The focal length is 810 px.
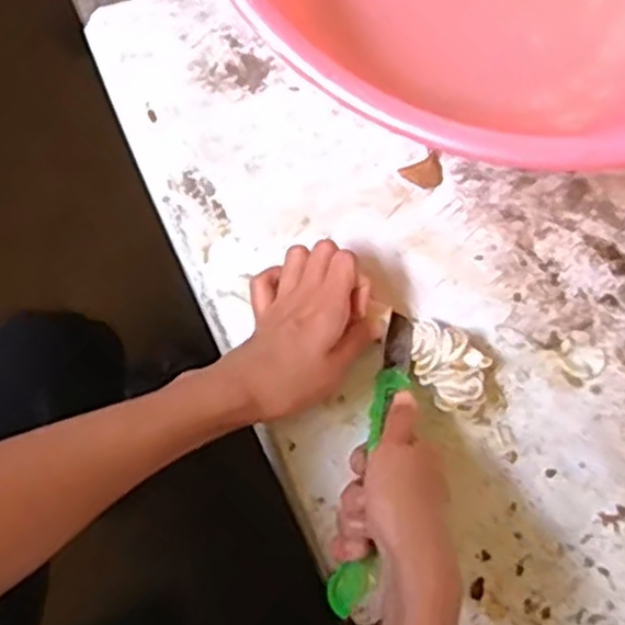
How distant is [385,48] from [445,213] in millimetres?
137

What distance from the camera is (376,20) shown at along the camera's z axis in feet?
1.943

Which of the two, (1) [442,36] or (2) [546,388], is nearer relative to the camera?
(2) [546,388]

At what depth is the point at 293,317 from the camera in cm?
47.5

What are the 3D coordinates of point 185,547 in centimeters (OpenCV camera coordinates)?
(-14.4, 26.2, 95.1)

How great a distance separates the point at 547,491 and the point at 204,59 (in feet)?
1.222

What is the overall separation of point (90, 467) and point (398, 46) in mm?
383

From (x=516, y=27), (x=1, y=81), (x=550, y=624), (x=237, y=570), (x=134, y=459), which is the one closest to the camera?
(x=134, y=459)

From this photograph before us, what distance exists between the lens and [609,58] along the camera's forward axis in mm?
585

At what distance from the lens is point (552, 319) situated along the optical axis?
54.2cm

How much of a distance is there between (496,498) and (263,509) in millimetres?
478

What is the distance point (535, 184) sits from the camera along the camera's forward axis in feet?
1.876

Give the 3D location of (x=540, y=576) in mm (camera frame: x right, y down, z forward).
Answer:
(131, 150, 499)

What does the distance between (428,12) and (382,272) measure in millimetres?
217

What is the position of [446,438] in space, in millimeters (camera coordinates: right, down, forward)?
(82, 75, 512)

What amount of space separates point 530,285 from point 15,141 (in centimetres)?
98.0

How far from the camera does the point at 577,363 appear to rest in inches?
21.08

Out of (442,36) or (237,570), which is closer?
(442,36)

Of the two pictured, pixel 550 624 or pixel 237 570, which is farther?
pixel 237 570

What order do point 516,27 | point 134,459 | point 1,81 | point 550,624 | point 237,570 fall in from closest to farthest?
point 134,459 → point 550,624 → point 516,27 → point 237,570 → point 1,81

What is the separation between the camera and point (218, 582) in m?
0.926

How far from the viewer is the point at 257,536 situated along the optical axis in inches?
36.81

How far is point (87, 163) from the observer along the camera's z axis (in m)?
1.263
